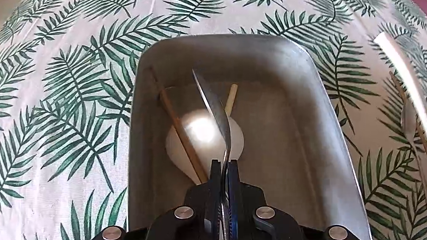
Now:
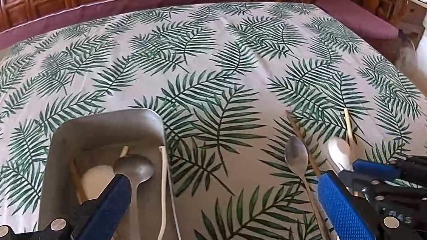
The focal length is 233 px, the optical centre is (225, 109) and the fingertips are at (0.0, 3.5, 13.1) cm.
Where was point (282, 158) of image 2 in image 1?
[397, 121]
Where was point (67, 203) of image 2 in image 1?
[154, 164]
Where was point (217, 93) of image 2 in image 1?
[324, 38]
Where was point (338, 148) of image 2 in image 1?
out of view
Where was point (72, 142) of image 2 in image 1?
[162, 71]
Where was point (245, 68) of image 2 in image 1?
[343, 19]
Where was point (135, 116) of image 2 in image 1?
[259, 43]
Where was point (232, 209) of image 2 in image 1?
[362, 172]
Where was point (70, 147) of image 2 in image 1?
[159, 79]
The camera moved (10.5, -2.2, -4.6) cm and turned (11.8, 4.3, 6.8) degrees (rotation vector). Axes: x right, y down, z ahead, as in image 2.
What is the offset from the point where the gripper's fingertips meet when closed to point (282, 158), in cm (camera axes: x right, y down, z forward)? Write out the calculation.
In image 1: (397, 121)
Lens distortion: too large to triangulate
Depth by eye ≈ 25.4 cm
Right of the camera ≈ 6.5 cm
Down from the camera ≈ 5.6 cm
From the fingertips = (right, down, depth) − fingertips = (6.5, 5.6, 25.4) − (0.0, 3.5, 13.1) = (6.5, 2.1, 12.3) cm
Would the fingertips close on that exact spot? no
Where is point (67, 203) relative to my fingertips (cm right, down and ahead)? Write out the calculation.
In image 1: (154, 164)
Lens distortion: too large to triangulate
Depth by eye ≈ 17.6 cm
Right of the camera ≈ -15.5 cm
Down from the camera ≈ 9.2 cm
From the fingertips = (right, down, depth) − fingertips = (-15.5, 9.2, 17.6) − (0.0, 3.5, 13.1) = (-15.5, 5.7, 4.5) cm
Would the fingertips close on that exact spot? no
